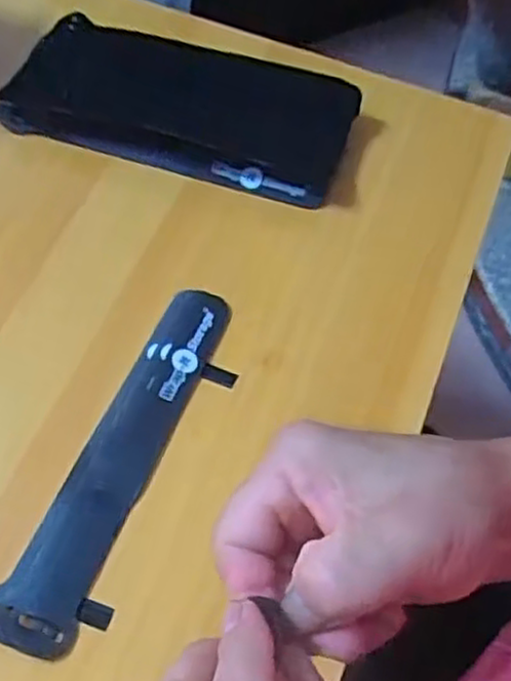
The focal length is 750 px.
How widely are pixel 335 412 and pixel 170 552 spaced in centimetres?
12.6

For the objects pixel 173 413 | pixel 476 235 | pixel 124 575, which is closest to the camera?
pixel 124 575

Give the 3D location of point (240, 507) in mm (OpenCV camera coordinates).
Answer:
(-6, 56, 244)

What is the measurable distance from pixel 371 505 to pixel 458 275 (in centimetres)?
24.8

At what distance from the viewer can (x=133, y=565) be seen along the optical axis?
0.321 metres

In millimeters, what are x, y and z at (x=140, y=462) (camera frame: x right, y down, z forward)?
(-56, 59, 348)

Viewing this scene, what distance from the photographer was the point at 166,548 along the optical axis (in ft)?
1.066

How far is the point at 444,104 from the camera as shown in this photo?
1.606 ft

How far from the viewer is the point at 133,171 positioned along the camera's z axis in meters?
0.457

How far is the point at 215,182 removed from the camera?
45.0 centimetres

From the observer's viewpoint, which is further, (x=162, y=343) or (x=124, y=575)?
(x=162, y=343)

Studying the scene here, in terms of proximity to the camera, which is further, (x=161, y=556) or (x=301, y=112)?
(x=301, y=112)

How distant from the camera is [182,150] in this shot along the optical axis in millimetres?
449

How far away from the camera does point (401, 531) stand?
219 mm

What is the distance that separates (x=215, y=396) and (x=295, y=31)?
106.3cm

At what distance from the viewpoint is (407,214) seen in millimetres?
457

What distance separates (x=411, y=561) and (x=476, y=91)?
1.019 metres

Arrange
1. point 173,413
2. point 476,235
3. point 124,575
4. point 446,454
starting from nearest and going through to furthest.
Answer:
point 446,454 → point 124,575 → point 173,413 → point 476,235

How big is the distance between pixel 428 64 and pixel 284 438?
1090 millimetres

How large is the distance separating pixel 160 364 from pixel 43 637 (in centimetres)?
14.2

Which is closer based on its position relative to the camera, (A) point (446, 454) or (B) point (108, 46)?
(A) point (446, 454)

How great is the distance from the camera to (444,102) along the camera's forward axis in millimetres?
487

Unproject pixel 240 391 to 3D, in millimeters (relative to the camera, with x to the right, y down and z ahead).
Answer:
(-9, 27, 377)
